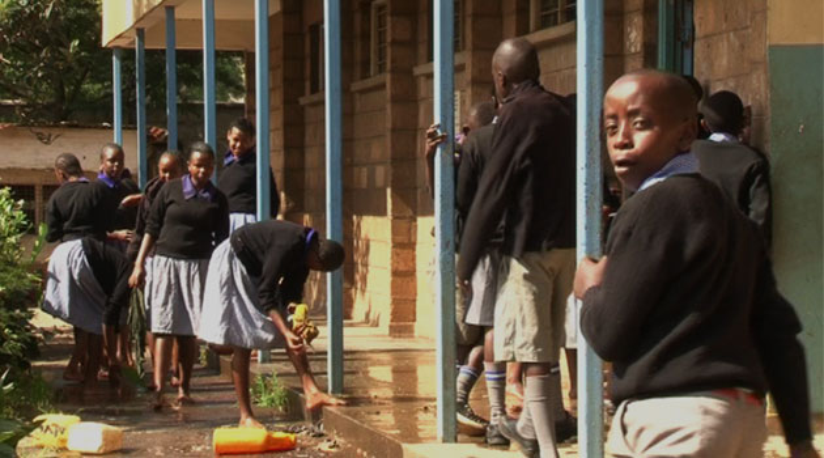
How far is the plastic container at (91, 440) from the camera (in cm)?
918.8
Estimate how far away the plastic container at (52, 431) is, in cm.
941.4
